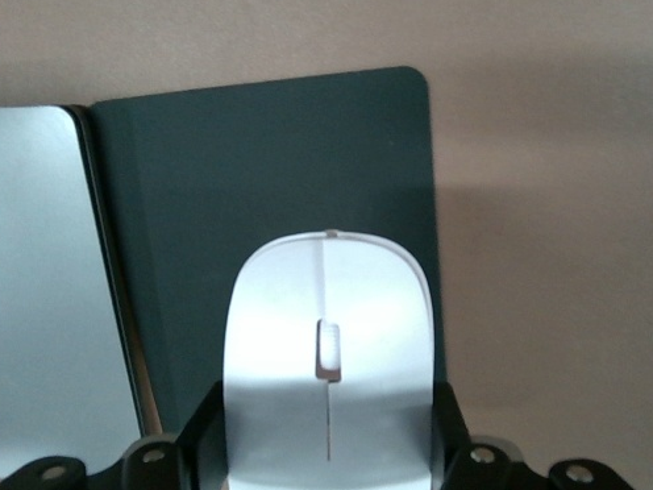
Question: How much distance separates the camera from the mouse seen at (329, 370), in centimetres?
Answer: 14.5 cm

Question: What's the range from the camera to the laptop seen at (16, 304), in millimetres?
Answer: 271 mm

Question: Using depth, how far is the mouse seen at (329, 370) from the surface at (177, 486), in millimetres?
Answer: 53 mm

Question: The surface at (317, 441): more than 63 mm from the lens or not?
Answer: yes

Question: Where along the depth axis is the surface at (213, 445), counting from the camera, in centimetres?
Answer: 13.6 cm

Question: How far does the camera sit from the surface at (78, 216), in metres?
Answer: 0.248 m

